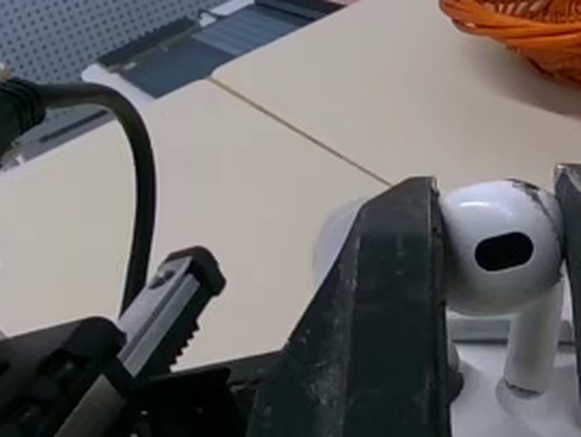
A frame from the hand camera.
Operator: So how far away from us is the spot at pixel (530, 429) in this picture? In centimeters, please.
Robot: Its depth is about 11.2 centimeters.
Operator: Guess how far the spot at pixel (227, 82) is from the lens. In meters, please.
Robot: Looks like 0.719 meters.
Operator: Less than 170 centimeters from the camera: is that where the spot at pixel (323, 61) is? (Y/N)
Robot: Y
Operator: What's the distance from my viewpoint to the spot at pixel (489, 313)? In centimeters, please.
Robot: Roughly 9.7 centimeters from the viewpoint.
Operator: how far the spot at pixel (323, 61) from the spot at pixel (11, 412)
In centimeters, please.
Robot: That's roughly 57.0 centimeters.
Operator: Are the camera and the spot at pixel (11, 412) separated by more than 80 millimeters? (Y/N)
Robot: Y
